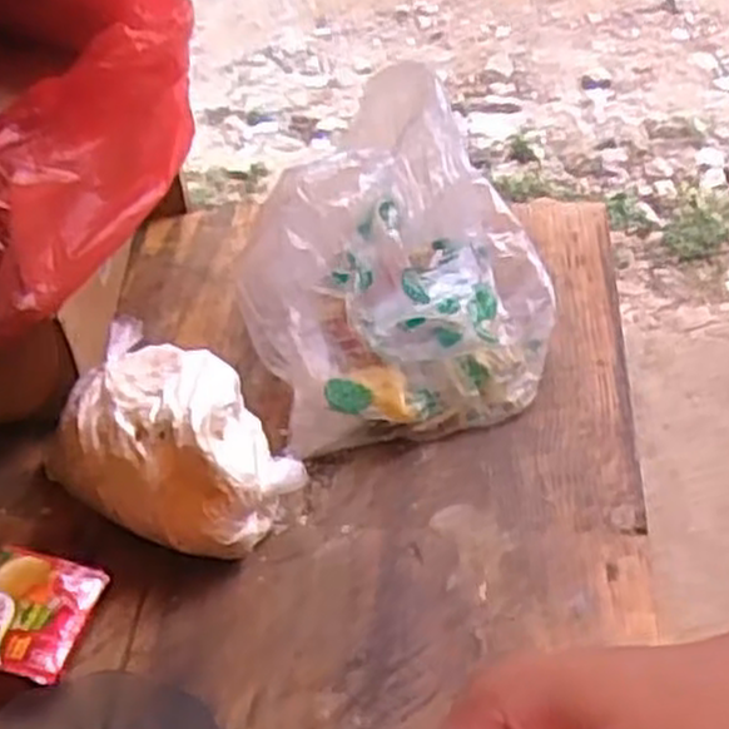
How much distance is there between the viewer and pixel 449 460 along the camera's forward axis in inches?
28.42

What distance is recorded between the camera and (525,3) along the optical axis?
2.655 metres

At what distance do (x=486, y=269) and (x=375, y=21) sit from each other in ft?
6.914

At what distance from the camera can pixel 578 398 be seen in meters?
0.755

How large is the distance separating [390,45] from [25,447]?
2.184 meters

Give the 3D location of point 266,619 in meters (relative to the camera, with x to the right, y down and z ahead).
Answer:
(-0.062, 0.162, 0.636)

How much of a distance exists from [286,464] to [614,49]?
2.209 m

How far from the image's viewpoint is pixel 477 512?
0.686 m

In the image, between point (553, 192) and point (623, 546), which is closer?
point (623, 546)

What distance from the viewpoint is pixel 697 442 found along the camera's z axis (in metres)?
1.672

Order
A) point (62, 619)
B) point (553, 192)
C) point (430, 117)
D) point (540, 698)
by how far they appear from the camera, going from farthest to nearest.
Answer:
point (553, 192), point (430, 117), point (62, 619), point (540, 698)

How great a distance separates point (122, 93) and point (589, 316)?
1.302 ft

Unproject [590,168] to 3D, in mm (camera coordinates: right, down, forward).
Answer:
(521, -452, 2275)

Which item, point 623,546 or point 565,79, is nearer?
point 623,546

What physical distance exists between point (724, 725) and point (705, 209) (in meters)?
2.021

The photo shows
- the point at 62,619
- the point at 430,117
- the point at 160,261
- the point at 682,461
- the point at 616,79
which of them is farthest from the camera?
the point at 616,79

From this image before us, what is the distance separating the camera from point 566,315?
31.55 inches

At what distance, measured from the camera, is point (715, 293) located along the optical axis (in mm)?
1931

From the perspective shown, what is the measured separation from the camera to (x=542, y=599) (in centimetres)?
63.6

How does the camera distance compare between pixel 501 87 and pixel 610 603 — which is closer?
pixel 610 603

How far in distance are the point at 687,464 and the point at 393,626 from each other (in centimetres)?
113.7

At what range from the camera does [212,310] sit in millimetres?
827

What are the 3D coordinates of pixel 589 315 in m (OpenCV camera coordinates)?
(0.182, -0.040, 0.801)
